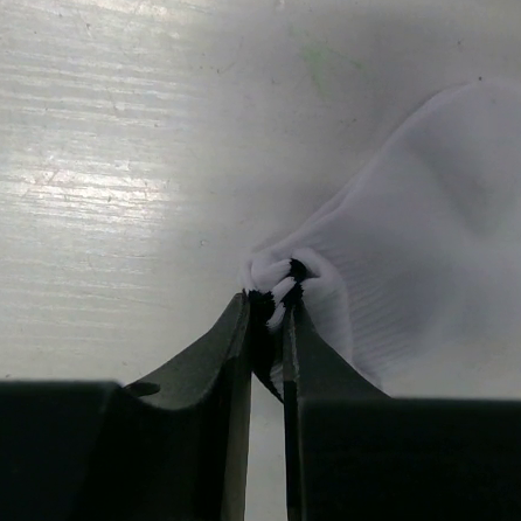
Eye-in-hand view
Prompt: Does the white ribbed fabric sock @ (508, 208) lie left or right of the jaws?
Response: Right

